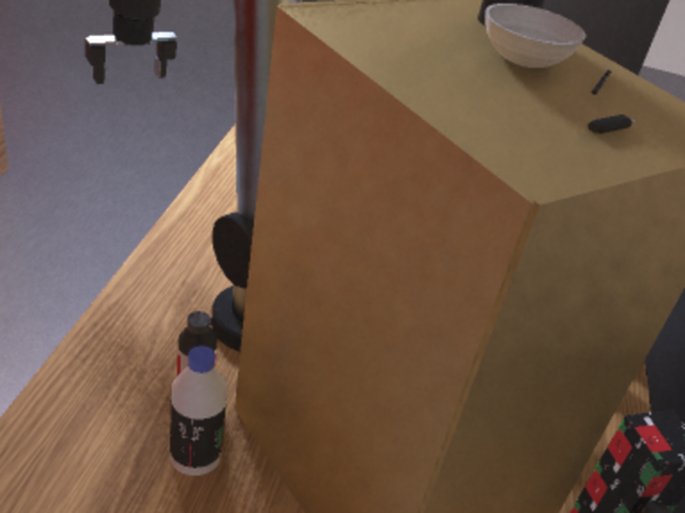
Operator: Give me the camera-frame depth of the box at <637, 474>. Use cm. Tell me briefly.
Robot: Around 85cm.
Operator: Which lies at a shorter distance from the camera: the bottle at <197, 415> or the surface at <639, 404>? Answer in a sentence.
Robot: The bottle at <197, 415> is the nearer one.
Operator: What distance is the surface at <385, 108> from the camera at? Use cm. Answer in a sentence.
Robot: It's roughly 62cm from the lens.
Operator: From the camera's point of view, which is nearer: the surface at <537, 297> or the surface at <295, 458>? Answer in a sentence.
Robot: The surface at <537, 297> is closest.
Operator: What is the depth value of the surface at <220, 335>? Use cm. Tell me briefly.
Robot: Roughly 113cm.
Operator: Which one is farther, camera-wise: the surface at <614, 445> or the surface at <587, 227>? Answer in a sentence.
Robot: The surface at <614, 445> lies farther out.
